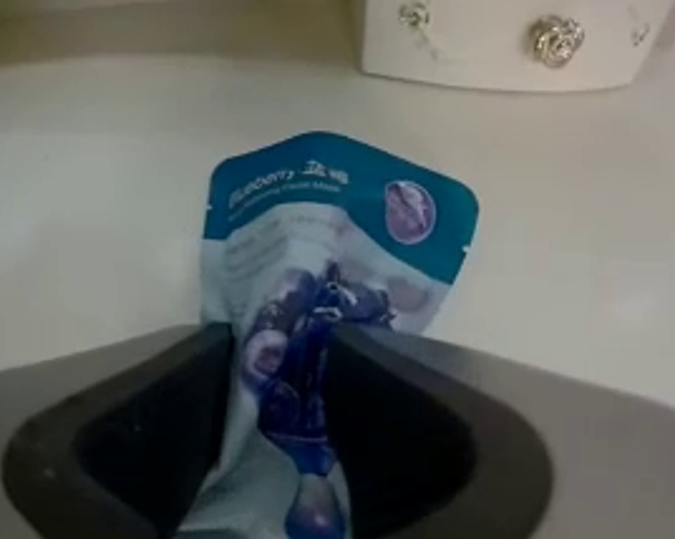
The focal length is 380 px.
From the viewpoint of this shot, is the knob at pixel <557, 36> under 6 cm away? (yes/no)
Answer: no
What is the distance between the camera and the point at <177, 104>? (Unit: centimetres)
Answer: 17.0 cm
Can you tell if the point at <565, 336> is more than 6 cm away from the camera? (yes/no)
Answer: yes
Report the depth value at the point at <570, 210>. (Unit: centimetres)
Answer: 15.0 cm
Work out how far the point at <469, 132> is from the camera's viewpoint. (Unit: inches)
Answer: 6.5 in
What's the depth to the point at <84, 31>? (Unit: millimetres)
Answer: 196 mm
